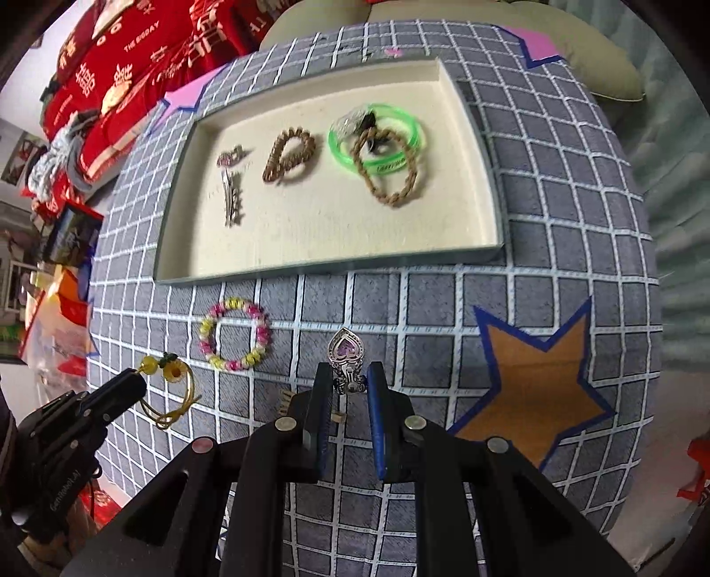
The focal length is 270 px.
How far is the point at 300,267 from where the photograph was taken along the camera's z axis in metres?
0.183

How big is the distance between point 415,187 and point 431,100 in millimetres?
111

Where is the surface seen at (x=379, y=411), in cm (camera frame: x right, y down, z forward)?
(1.1, 3.6, 8.7)

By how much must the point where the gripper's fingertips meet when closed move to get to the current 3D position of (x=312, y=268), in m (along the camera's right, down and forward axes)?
(-0.026, -0.061, 0.058)

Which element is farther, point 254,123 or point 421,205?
point 254,123

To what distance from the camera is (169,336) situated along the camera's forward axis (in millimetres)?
244

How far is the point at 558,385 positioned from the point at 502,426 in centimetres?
5.4

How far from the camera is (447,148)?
0.633ft

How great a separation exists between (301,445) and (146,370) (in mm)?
141

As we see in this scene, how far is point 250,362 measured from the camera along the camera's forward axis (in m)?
0.206

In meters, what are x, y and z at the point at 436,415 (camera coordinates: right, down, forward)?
(0.062, 0.078, 0.172)

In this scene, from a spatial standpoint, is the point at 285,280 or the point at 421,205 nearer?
the point at 421,205

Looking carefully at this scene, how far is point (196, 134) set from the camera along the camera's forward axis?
0.250 metres

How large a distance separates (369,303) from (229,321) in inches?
4.89

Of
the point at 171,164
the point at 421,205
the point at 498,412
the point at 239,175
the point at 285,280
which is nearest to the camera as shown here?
the point at 498,412

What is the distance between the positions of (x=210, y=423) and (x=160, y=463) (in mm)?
128

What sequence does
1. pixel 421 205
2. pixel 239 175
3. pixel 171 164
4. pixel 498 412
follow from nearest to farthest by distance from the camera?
1. pixel 498 412
2. pixel 421 205
3. pixel 239 175
4. pixel 171 164

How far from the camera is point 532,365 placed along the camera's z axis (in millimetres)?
159

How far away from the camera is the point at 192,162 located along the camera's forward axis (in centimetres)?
25.2

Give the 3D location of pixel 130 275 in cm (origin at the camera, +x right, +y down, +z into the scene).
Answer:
(-29.3, -3.7, 28.1)

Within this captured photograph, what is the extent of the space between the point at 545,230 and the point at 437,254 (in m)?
0.103

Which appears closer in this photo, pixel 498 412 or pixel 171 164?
pixel 498 412

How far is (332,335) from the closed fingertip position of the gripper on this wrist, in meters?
0.072

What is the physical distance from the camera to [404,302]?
189 mm

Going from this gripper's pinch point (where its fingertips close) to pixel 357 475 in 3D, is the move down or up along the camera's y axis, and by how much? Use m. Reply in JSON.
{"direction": "down", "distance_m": 0.095}

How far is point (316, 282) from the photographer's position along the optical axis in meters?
0.207

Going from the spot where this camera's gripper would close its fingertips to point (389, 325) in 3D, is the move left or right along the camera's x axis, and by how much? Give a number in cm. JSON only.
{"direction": "right", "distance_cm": 2.8}
